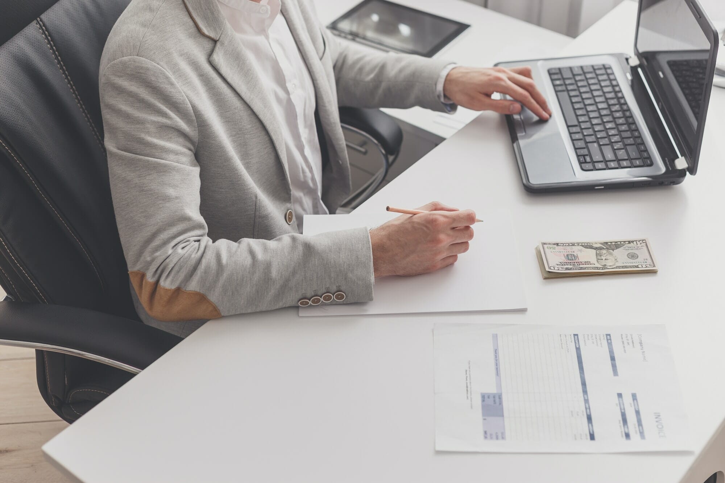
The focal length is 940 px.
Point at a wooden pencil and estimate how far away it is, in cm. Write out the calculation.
Position in the image: (411, 212)
Opposite edges: (385, 208), (482, 220)
Size in pixels = sqrt((482 - 385)^2 + (220 - 208)^2) = 98 px
True size ≈ 13.5 cm
Depth = focal length * true size / size in pixels = 940 * 13.5 / 98 = 129.5 cm
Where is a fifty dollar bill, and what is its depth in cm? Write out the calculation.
Position in the image: (594, 257)
Opposite edges: (539, 259), (652, 256)
Size in pixels = sqrt((652 - 539)^2 + (259 - 256)^2) = 113 px
True size ≈ 15.4 cm
Depth = focal length * true size / size in pixels = 940 * 15.4 / 113 = 128.1 cm
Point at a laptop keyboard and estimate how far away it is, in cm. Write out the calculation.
Position in the image: (599, 118)
Opposite edges: (567, 67), (626, 167)
Size in pixels = sqrt((626 - 567)^2 + (167 - 67)^2) = 116 px
True size ≈ 18.0 cm
Depth = focal length * true size / size in pixels = 940 * 18.0 / 116 = 145.9 cm
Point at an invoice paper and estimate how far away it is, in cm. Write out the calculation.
Position in the image: (555, 388)
Opposite edges: (435, 384), (679, 395)
Size in pixels = sqrt((679 - 435)^2 + (395 - 384)^2) = 244 px
True size ≈ 29.6 cm
Depth = focal length * true size / size in pixels = 940 * 29.6 / 244 = 114.0 cm
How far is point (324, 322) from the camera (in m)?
1.23
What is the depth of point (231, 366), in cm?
118.1
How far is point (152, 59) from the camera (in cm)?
124.9
